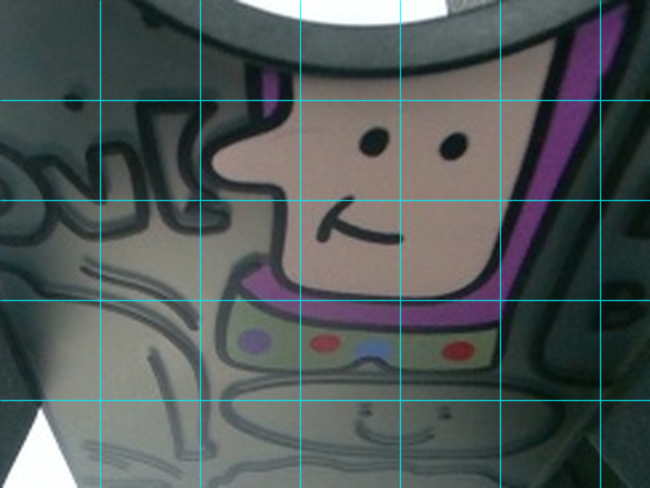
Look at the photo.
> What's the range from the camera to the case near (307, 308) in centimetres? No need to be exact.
Roughly 6 centimeters
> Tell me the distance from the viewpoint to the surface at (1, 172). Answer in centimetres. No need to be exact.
Roughly 5 centimeters
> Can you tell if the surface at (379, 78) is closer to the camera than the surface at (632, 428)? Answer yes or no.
Yes
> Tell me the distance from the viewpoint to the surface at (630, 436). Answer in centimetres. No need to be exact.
Roughly 8 centimeters
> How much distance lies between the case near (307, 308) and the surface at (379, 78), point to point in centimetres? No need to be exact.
Roughly 3 centimeters
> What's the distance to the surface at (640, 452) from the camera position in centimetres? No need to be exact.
Roughly 8 centimeters
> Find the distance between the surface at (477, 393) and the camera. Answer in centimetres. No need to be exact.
Roughly 7 centimeters
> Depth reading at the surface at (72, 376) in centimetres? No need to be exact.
Roughly 7 centimeters
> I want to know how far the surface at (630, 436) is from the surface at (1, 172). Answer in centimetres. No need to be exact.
Roughly 8 centimeters
